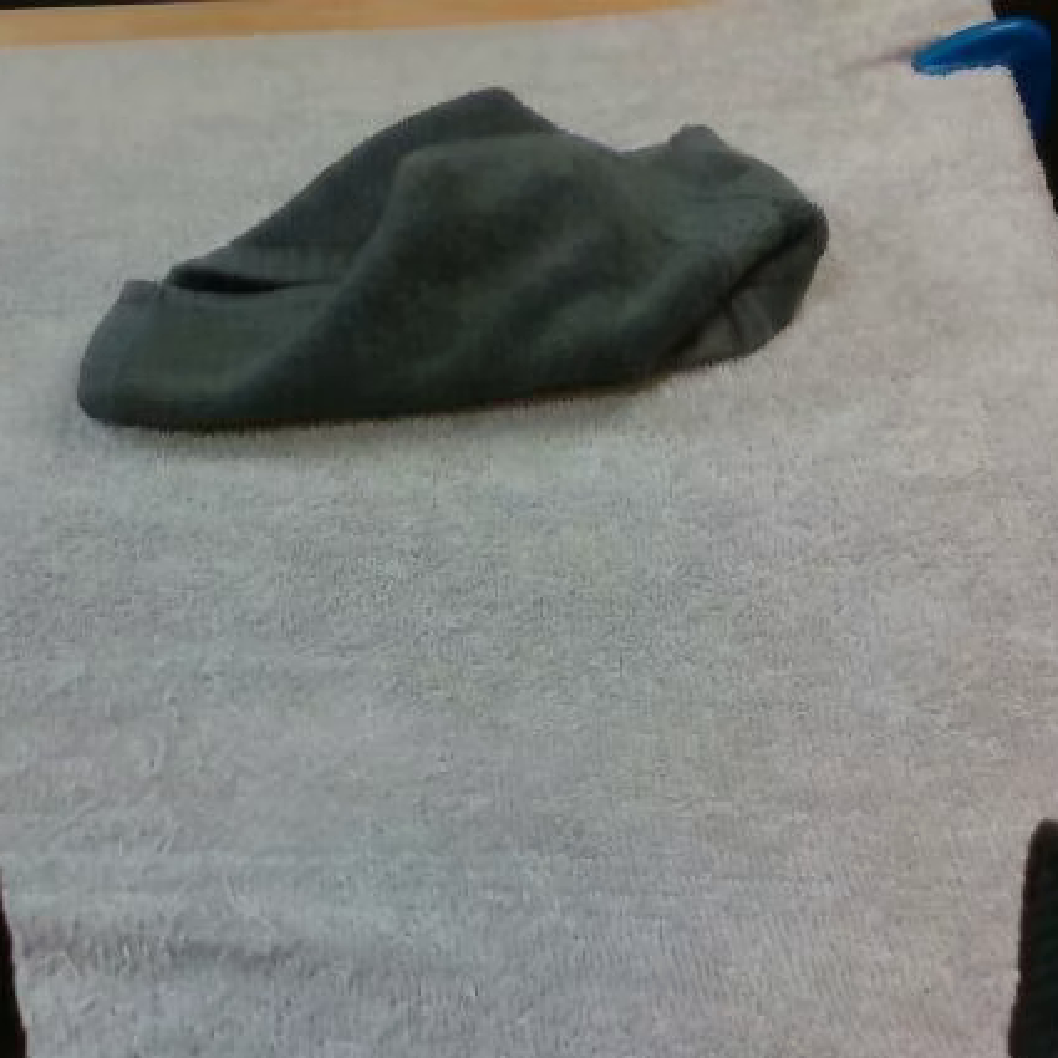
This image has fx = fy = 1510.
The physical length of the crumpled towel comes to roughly 25.0 centimetres.
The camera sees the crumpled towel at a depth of 50.4 centimetres.
